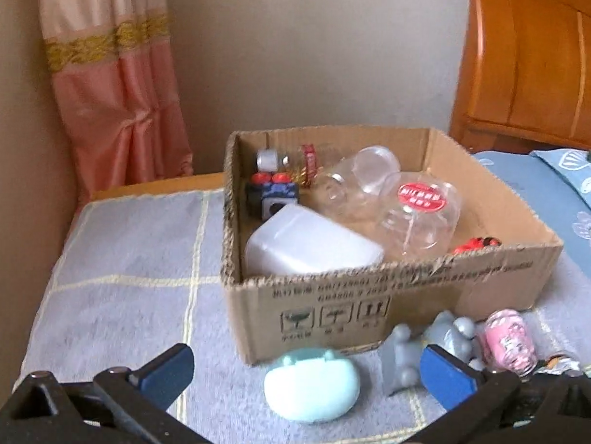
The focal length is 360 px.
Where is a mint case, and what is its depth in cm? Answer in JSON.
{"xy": [311, 390], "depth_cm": 20.7}
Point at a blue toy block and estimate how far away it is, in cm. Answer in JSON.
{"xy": [270, 197], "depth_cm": 32.4}
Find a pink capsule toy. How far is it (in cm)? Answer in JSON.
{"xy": [506, 342], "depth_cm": 22.7}
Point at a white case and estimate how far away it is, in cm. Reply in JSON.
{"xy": [311, 247], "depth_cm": 24.8}
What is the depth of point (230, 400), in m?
0.220
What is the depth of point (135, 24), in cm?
44.5
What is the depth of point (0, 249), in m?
0.397
